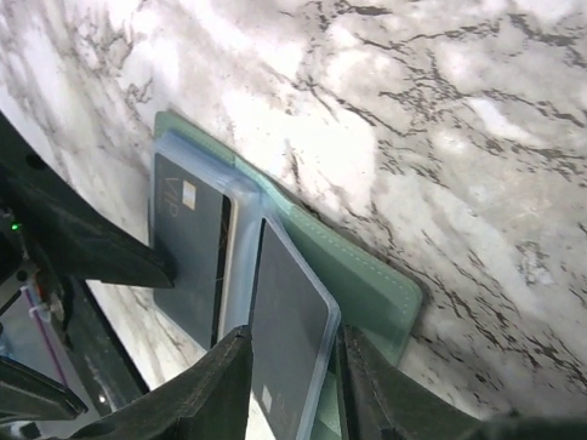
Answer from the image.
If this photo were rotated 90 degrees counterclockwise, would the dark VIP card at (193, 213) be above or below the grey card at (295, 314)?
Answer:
below
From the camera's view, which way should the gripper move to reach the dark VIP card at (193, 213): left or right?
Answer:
left
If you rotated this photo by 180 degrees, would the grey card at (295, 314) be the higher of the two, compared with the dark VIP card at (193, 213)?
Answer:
yes
